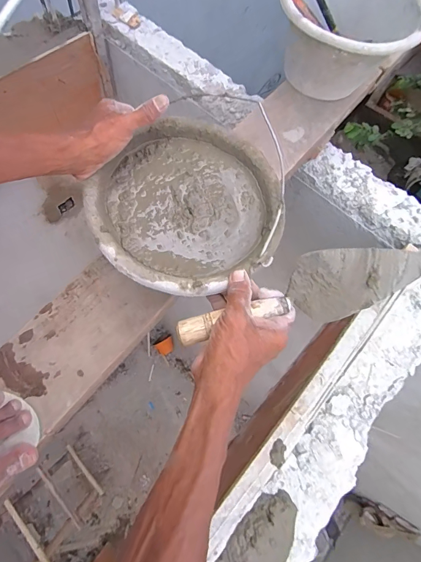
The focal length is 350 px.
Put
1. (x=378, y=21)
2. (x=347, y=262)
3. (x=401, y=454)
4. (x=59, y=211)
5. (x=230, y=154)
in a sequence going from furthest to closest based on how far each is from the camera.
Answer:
(x=401, y=454)
(x=59, y=211)
(x=378, y=21)
(x=230, y=154)
(x=347, y=262)

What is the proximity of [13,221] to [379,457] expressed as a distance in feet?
6.446

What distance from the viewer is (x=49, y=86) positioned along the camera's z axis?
0.850m

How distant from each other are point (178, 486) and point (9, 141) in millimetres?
366

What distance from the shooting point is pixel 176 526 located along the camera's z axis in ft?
0.984

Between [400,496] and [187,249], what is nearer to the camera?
[187,249]

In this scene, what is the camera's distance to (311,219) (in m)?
0.860

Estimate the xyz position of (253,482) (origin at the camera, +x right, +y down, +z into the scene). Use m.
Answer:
(0.062, 0.299, 0.578)

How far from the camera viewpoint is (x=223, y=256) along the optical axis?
17.41 inches

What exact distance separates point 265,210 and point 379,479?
2.067 meters

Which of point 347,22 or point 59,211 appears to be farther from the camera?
point 59,211

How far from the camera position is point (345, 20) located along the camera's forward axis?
662 millimetres

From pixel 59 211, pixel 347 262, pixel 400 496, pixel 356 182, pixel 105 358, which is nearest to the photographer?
pixel 347 262

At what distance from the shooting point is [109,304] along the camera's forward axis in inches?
21.47

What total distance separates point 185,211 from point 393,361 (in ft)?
1.622

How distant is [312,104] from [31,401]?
725mm

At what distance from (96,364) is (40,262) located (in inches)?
40.67

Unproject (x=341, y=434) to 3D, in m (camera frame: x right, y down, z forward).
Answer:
(0.210, 0.244, 0.626)

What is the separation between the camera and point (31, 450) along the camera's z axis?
0.476m

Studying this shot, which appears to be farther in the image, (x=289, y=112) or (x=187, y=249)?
(x=289, y=112)

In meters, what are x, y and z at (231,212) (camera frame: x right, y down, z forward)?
(0.027, -0.091, 0.455)

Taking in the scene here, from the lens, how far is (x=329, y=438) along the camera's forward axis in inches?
24.44

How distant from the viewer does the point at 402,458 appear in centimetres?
172.1
